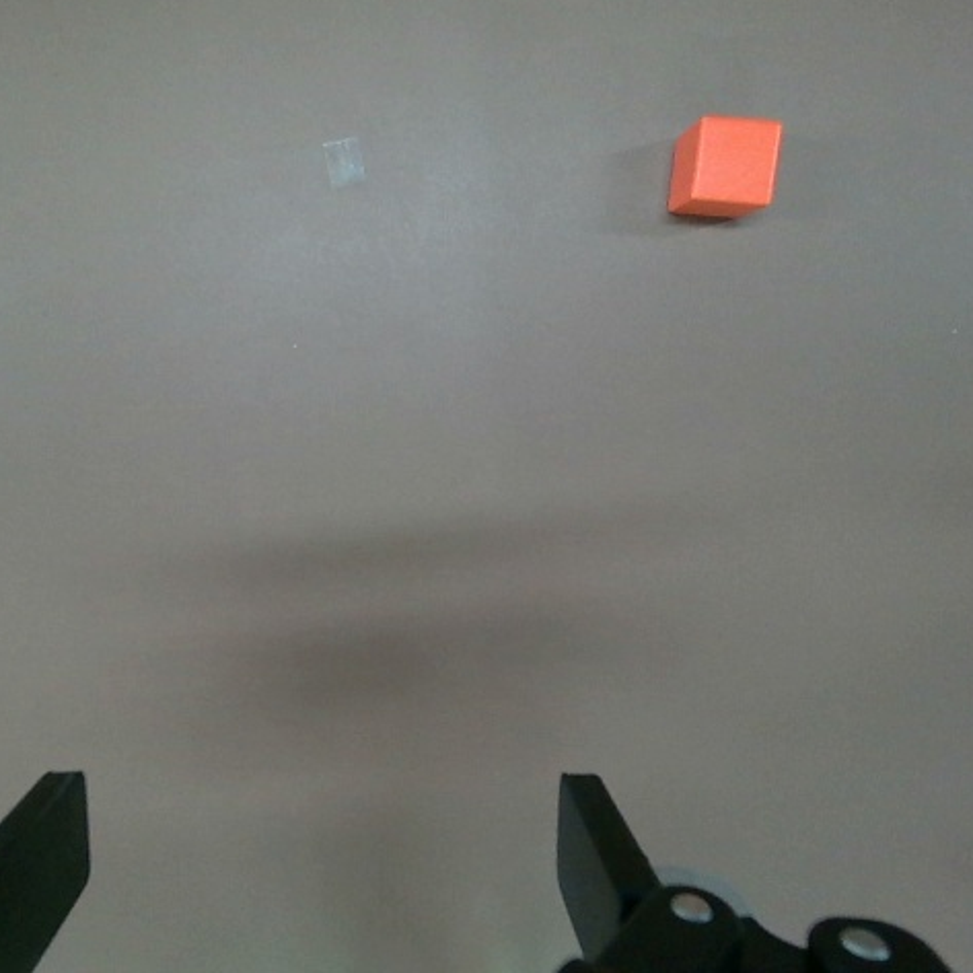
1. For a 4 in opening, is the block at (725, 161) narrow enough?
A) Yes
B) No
A
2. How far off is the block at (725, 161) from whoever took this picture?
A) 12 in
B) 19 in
B
